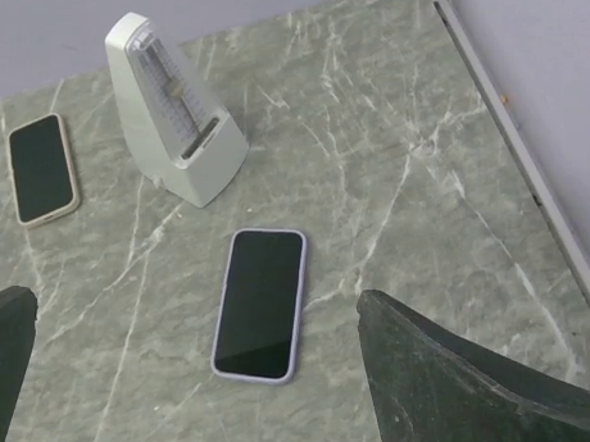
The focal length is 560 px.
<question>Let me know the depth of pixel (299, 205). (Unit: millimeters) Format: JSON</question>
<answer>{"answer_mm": 584}</answer>
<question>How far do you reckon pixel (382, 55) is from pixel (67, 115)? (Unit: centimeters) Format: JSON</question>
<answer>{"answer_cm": 39.4}</answer>
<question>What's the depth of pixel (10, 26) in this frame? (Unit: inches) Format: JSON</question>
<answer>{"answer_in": 24.8}</answer>
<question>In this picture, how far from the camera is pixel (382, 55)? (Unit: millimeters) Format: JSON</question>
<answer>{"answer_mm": 664}</answer>
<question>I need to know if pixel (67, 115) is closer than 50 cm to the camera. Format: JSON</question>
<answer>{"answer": false}</answer>
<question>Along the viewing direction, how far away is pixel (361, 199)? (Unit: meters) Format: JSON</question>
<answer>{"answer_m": 0.580}</answer>
